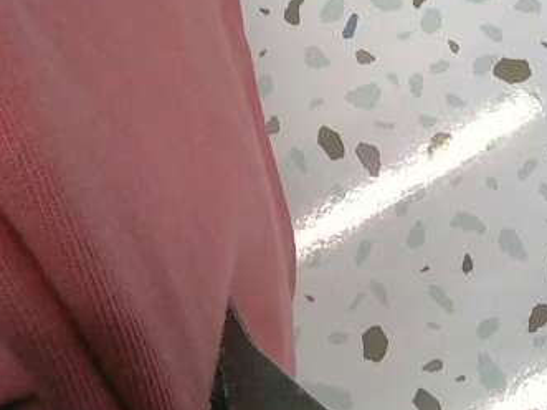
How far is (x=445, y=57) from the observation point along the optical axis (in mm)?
375

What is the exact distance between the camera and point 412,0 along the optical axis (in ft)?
1.242

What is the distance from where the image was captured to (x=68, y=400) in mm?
79

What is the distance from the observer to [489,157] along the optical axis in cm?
36.9

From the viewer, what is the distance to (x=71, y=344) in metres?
0.079

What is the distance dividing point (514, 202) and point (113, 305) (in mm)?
324

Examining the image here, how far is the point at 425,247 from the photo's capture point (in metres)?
0.361

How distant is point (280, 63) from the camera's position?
369mm

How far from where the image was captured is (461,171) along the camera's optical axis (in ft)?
1.206

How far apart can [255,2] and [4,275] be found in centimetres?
32.5

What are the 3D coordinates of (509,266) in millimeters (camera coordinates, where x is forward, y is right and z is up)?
(362, 128, -34)

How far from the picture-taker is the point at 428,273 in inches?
14.15

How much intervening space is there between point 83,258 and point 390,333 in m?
0.294

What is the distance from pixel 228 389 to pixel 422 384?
0.285 meters

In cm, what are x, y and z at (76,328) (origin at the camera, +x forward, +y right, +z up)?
(8.1, -2.5, -1.6)

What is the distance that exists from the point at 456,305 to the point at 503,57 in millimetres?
144

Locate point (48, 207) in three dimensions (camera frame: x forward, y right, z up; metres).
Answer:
(0.078, -0.028, 0.000)

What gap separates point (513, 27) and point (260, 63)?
147mm
